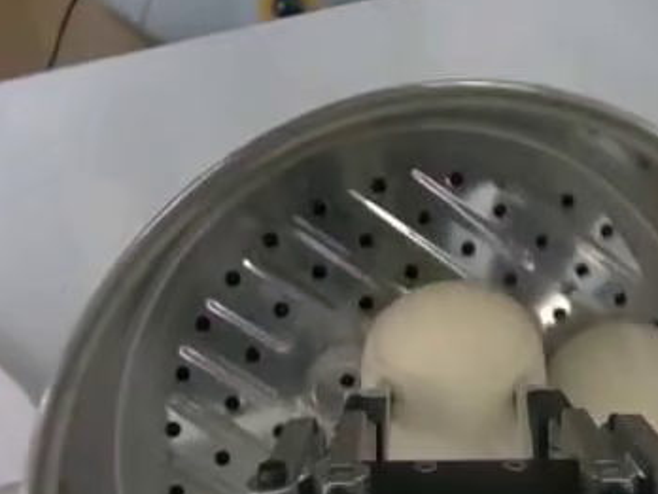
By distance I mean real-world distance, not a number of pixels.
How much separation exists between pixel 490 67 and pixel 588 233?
0.623 feet

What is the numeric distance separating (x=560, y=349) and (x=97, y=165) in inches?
11.99

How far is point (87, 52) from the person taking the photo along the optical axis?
3.578 ft

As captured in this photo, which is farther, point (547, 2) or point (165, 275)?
point (547, 2)

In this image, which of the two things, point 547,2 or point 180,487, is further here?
point 547,2

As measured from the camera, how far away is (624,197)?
272 millimetres

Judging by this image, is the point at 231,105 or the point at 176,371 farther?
the point at 231,105

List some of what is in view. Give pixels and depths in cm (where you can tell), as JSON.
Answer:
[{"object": "perforated tray", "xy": [254, 347], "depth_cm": 27.4}, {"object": "steamed baozi", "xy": [454, 368]}]

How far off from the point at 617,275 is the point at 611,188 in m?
0.041

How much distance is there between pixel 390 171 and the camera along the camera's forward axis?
0.272m

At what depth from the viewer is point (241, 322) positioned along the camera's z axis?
273 mm

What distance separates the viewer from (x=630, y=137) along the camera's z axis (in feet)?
0.676

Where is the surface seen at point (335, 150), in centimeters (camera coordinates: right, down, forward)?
(0.4, -4.1, 26.7)

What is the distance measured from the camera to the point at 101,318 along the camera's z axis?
212 mm

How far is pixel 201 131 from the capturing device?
16.45 inches

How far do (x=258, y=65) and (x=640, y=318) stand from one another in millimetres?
284

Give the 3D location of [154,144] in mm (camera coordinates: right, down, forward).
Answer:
(-109, -65, 418)

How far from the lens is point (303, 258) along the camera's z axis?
0.272m
